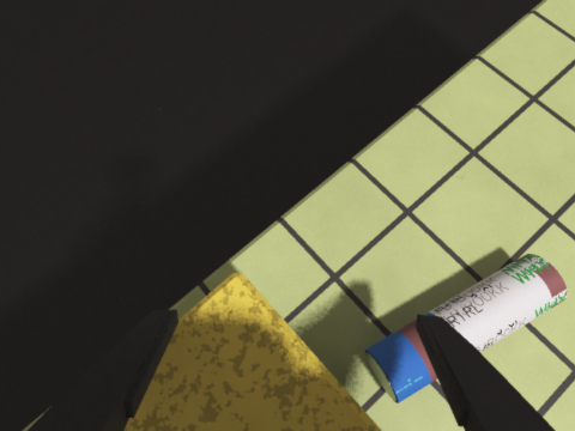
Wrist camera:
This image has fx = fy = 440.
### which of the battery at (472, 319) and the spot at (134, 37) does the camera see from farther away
The spot at (134, 37).

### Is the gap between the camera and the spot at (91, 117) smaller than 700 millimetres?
No.

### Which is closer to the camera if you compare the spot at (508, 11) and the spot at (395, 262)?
The spot at (395, 262).

